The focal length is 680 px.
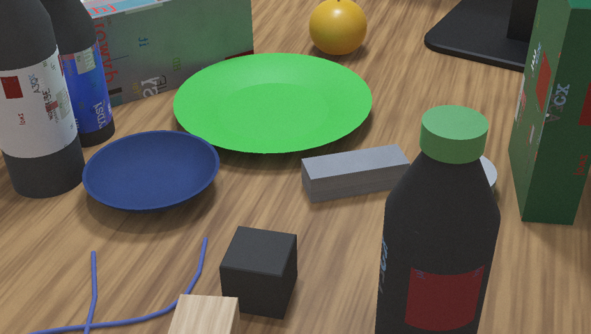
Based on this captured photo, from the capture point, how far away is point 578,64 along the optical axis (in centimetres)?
43.6

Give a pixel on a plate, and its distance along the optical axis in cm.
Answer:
[272,103], 65.7 cm

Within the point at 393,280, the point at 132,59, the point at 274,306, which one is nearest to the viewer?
the point at 393,280

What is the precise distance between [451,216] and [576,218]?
24.8 centimetres

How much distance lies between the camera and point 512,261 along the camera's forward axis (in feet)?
1.579

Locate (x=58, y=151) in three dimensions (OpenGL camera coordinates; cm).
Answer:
(-18.5, 1.2, -53.1)

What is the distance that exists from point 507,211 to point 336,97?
20.7 centimetres

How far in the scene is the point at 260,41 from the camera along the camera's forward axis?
77.8 centimetres

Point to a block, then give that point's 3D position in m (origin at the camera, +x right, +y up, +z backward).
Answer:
(352, 172), at (0.045, -0.005, -0.531)

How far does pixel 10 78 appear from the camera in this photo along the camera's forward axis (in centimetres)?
48.4

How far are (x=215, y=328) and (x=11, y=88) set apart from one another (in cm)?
24.5

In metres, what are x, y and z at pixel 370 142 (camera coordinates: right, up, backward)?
(0.067, 0.021, -0.606)

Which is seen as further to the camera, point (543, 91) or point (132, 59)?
point (132, 59)

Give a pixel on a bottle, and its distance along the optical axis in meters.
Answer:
[439,231], 0.317 meters

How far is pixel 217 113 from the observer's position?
25.27 inches

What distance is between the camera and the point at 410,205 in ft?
1.062

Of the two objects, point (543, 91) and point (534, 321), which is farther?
point (543, 91)

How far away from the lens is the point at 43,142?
20.47 inches

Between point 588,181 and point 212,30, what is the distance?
375 millimetres

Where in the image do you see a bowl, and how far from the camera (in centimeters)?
(150, 171), 56.8 centimeters

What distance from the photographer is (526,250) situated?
1.609ft
